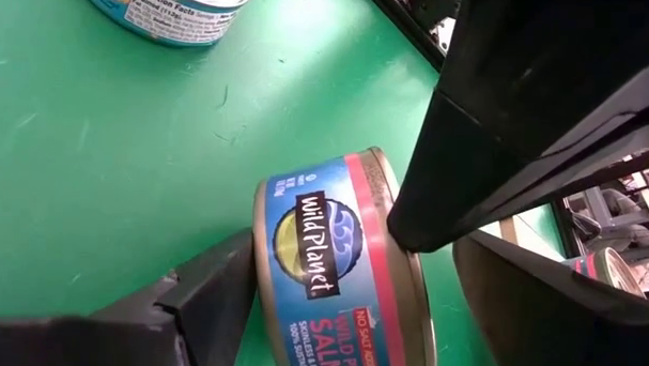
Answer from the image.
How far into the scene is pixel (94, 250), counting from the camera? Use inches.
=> It's about 4.4 in away.
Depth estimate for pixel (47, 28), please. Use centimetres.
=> Around 12.9 cm.
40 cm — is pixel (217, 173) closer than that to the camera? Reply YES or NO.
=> YES.
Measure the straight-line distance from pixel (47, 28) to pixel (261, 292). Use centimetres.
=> Straight line: 12.9 cm.
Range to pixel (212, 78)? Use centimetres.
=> Its depth is about 17.4 cm.
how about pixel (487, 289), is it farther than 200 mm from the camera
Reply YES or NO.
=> NO.
